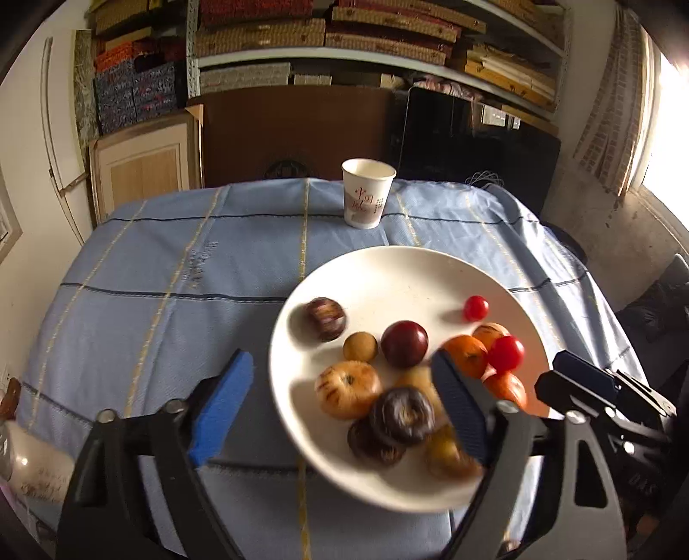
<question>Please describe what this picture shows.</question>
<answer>The picture shows a gripper's jaws reaching over a white plate of assorted round fruits on a table covered with a blue cloth, with a paper cup behind the plate and loaded shelves in the background.</answer>
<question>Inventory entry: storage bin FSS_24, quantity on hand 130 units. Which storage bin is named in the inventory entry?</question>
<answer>The storage bin named in the entry is FSS_24.</answer>
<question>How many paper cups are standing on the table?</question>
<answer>There is one paper cup on the table.</answer>
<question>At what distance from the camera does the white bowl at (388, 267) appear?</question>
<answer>roughly 28.3 centimetres</answer>
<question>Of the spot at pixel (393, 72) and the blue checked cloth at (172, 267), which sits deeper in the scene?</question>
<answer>the spot at pixel (393, 72)</answer>
